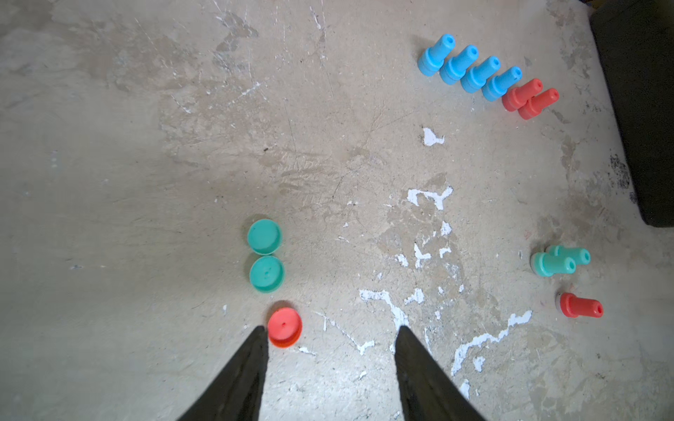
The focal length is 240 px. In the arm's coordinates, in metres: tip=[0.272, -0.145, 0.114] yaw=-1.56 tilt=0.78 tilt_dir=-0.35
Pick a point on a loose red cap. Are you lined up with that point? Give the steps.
Loose red cap: at (284, 326)
Spot straight below the gripper: (292, 306)
Gap right in the picture ≈ -0.005 m
Gap up in the picture ≈ -0.014 m
Picture right, in the arm's axes = (cos(yaw), sin(yaw)) = (cos(-1.56), sin(-1.56)) = (0.011, -1.000)
Picture up, in the arm's axes = (-sin(yaw), cos(yaw)) = (1.000, 0.011)
Move = gap right * picture right + gap up * picture up = -0.005 * (0.011, -1.000) + (-0.014) * (1.000, 0.011) = (-0.014, 0.005) m
New position = tip + move = (0.272, -0.145) + (-0.014, 0.005) = (0.258, -0.140) m
Length of the move = sqrt((-0.014)^2 + 0.005^2) = 0.015 m
Lined up (within 0.02 m)? 0.015 < 0.02, so yes
